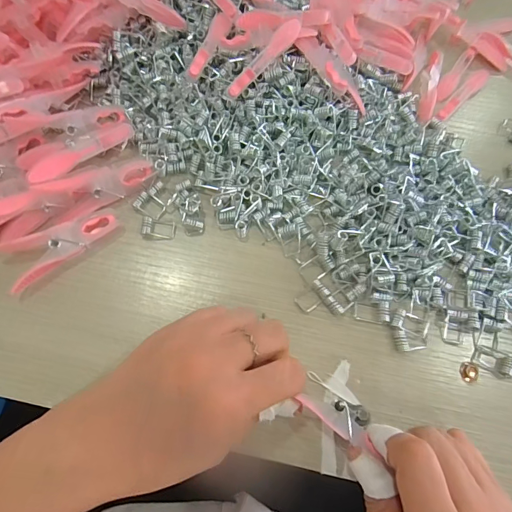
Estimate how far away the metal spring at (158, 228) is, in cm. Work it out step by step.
Endpoints: (140, 226), (175, 232)
Real span ≈ 2.5 cm
Span in the image = √((175 - 140)² + (232 - 226)²) = 36 px
Focal length ≈ 370 px
Distance from the camera = focal length × real span / span in the image = 370 × 2.5 / 36 = 25.7 cm
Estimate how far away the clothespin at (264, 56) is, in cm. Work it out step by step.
Endpoints: (299, 20), (230, 96)
Real span ≈ 7.8 cm
Span in the image = √((299 - 230)² + (96 - 20)²) = 103 px
Distance from the camera = focal length × real span / span in the image = 370 × 7.8 / 103 = 28.0 cm
